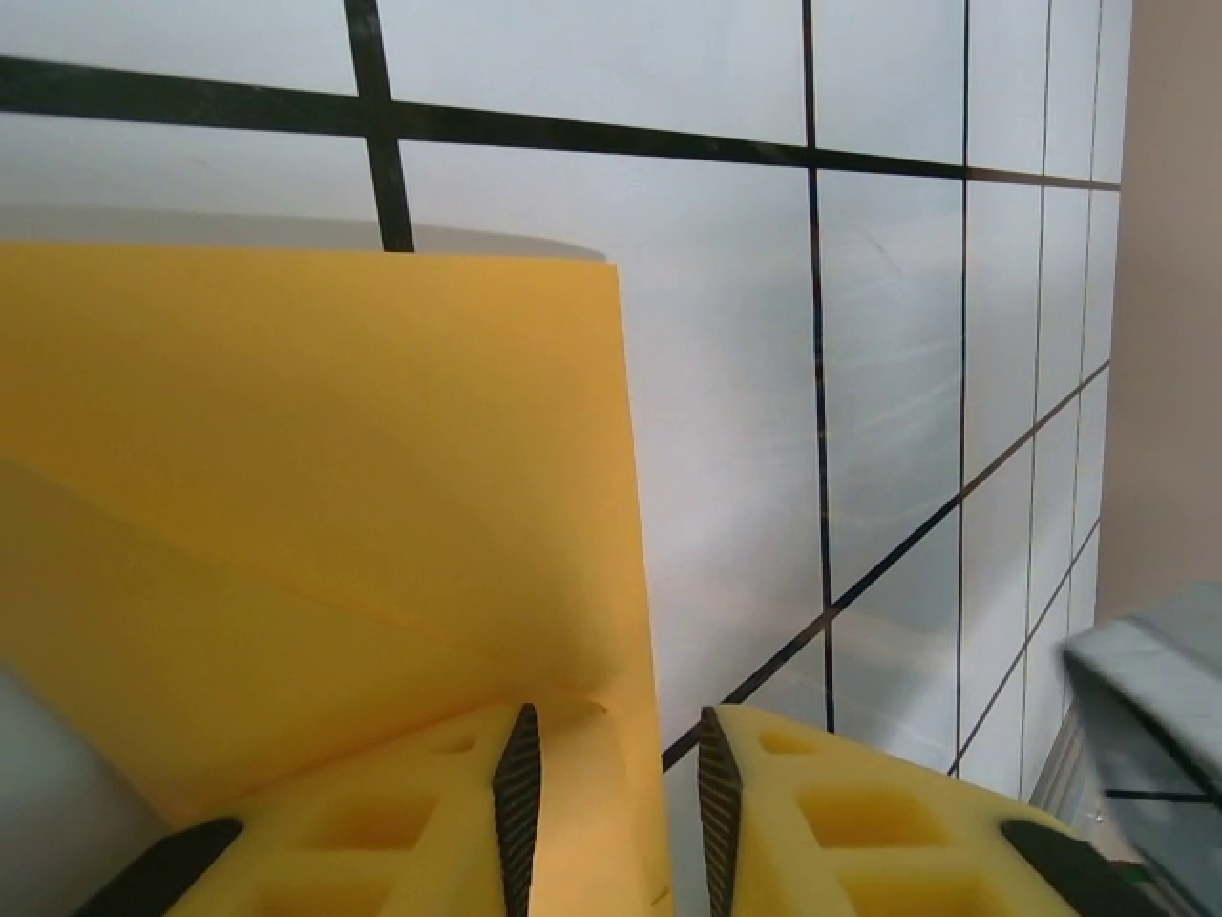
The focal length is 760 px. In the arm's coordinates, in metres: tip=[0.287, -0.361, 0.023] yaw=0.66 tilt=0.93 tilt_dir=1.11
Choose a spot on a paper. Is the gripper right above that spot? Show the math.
Paper: at (325, 459)
Where the gripper would land: (549, 712)
Error right in the picture ~ -0.030 m
Error up in the picture ~ 0.036 m
Picture right, in the arm's axes = (cos(yaw), sin(yaw)) = (cos(0.66), sin(0.66)) = (0.790, 0.613)
Picture up, in the arm's axes = (-sin(yaw), cos(yaw)) = (-0.613, 0.790)
Move = error right * picture right + error up * picture up = -0.030 * (0.790, 0.613) + 0.036 * (-0.613, 0.790) = (-0.046, 0.010) m
Goal = tip + move = (0.287, -0.361) + (-0.046, 0.010) = (0.241, -0.351) m
Distance to move = sqrt((-0.046)**2 + 0.010**2) = 0.047 m
Lined up (within 0.02 m)? 0.047 >= 0.02, so no
